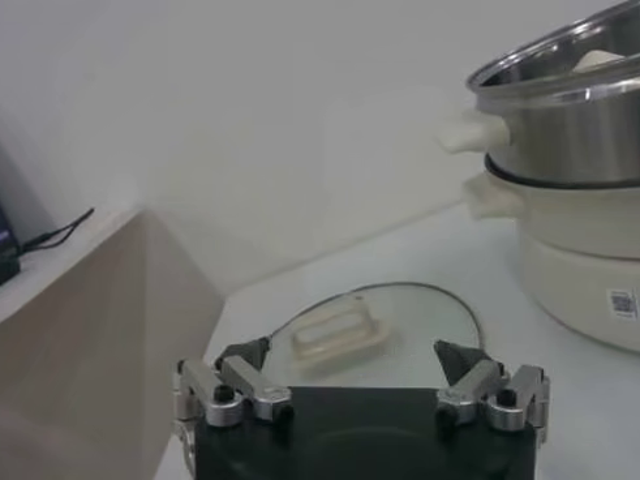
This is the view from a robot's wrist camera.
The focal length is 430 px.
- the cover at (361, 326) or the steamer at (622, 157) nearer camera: the steamer
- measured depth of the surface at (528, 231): 35.3 cm
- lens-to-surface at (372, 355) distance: 44.9 cm
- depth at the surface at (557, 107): 26.2 cm
